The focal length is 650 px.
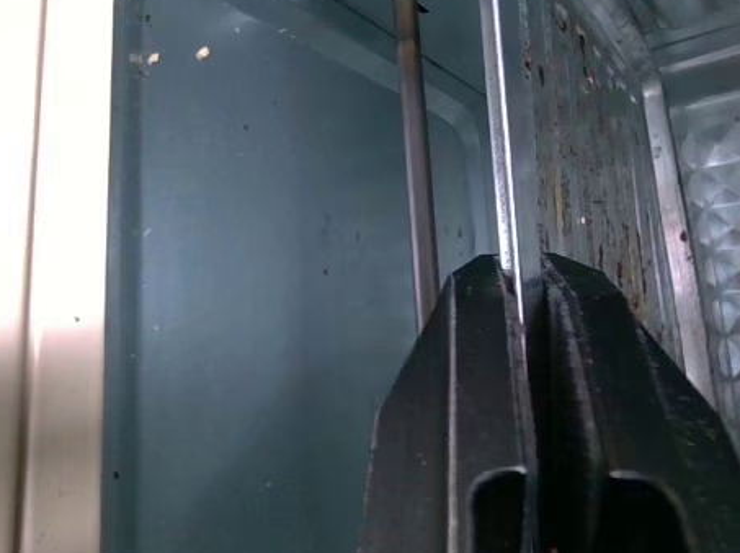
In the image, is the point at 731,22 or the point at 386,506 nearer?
the point at 386,506

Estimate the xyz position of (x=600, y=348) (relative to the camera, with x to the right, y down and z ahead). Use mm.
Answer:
(25, 8, 70)

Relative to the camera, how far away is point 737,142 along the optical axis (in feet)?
0.730

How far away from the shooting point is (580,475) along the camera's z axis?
6.3 centimetres

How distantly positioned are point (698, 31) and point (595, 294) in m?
0.193

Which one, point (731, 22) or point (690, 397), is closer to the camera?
point (690, 397)

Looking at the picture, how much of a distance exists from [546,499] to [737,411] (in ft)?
0.630

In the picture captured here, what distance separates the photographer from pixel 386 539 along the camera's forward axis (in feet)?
0.194

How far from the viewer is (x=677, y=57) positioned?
0.220 meters

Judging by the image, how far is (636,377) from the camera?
66mm

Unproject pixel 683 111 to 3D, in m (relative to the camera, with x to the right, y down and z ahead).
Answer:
(0.118, -0.062, 0.230)

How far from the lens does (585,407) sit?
0.064 metres

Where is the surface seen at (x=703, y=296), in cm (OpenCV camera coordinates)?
(12.1, 0.7, 22.7)

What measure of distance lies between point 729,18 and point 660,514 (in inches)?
8.68

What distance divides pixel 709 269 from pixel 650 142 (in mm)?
53

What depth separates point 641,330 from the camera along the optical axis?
0.072 m

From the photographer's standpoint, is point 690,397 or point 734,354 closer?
point 690,397

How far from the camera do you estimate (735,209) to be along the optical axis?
0.734 feet

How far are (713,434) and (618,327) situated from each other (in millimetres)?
15

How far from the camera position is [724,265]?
0.226 meters
